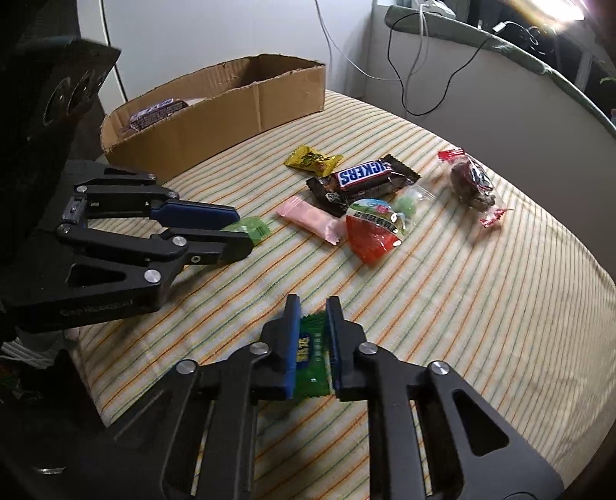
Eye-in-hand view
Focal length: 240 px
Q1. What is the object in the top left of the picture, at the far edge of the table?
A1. It is an open brown cardboard box with a wrapped item inside.

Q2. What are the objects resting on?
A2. A table with a striped cloth.

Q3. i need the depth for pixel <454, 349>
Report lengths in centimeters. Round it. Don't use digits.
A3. Eleven centimetres.

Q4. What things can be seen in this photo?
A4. Wrapped candies, a cardboard box, black robot grippers, a striped cloth and cables.

